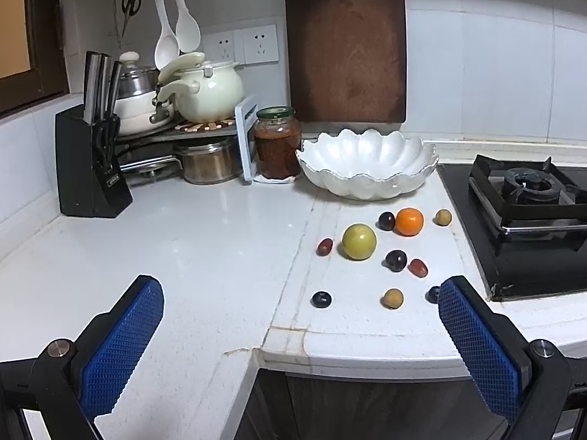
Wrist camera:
Suppose I flip the picture like a mirror. Where does the knife block at pixel (91,187) land relative to the dark blueberry at pixel (396,260): left or right?
right

If a robot asked for the item further left, in the camera's view, chose wrongly, which did it take, the knife block at pixel (91,187) or the jar at pixel (278,131)?
the jar

Facing the camera, which way do I nudge the jar at pixel (278,131) so it gets nearer the dark blueberry at pixel (396,260), my right or left?
left

